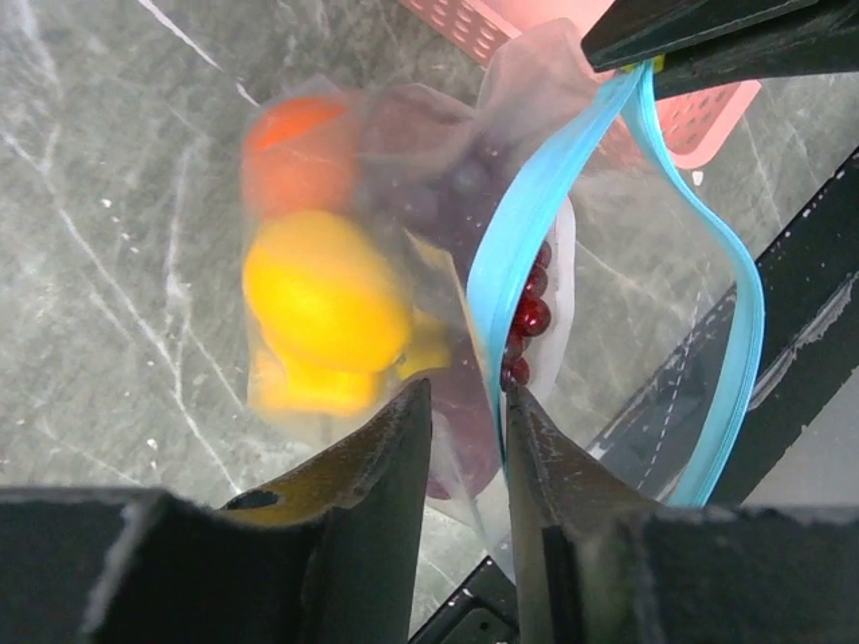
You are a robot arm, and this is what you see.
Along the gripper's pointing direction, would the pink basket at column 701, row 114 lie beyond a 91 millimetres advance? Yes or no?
Yes
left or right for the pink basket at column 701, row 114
Right
